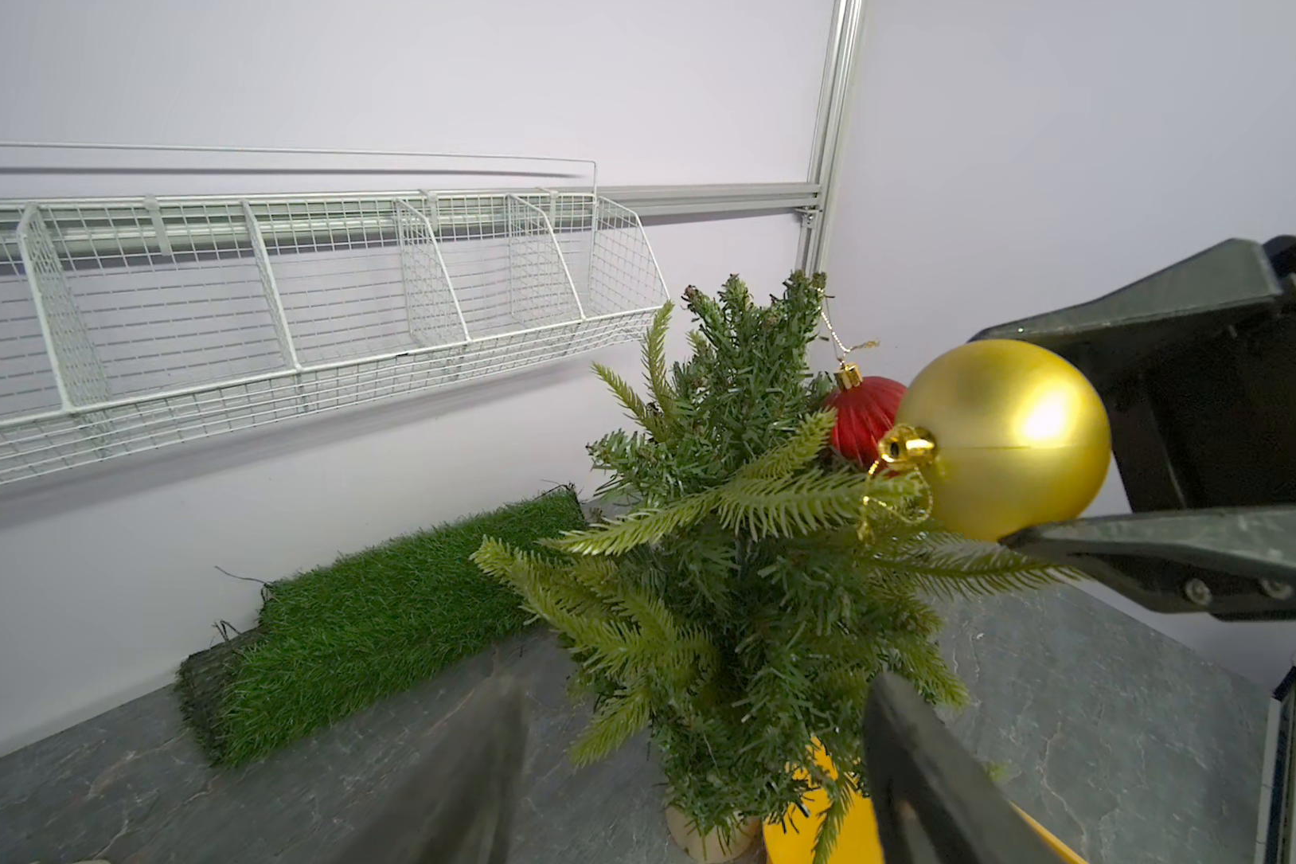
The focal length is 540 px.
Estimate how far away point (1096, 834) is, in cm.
43.8
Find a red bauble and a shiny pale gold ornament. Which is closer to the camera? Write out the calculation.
Red bauble: at (865, 400), depth ≈ 25.0 cm
Shiny pale gold ornament: at (1004, 433), depth ≈ 13.4 cm
Compare the depths: 13.4 < 25.0
Closer to the camera: shiny pale gold ornament
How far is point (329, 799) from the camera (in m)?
0.419
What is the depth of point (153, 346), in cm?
42.5
